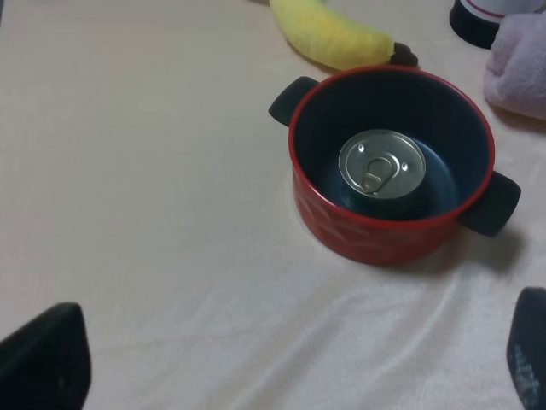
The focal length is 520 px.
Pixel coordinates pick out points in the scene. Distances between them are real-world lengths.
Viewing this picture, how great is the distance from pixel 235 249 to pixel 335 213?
96mm

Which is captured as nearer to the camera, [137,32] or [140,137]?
[140,137]

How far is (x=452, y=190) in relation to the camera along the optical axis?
0.42 m

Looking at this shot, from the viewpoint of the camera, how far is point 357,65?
48.7 cm

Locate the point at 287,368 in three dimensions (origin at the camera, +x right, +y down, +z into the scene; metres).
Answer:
(0.010, 0.113, 0.355)

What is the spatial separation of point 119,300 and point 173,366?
67mm

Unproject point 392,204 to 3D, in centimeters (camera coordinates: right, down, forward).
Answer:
(8.9, 0.2, 38.6)

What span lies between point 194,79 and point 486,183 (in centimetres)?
29.1

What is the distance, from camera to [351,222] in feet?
1.13

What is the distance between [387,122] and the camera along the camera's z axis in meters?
0.46

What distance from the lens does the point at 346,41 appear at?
1.565 ft

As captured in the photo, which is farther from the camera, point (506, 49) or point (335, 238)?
point (506, 49)

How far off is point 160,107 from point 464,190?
279mm

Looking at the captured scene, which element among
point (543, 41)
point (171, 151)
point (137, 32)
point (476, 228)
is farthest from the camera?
point (137, 32)

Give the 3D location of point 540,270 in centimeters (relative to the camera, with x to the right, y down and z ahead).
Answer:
(19.8, 5.0, 38.7)

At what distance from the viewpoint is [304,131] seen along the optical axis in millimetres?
408

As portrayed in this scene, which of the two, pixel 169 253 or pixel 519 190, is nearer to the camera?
pixel 519 190

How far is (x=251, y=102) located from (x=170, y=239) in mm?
157

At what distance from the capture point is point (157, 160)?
456mm

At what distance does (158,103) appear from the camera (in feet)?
1.61

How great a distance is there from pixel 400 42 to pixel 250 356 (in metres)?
0.35

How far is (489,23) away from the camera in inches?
19.39

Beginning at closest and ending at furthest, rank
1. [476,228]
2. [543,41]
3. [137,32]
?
[476,228] < [543,41] < [137,32]
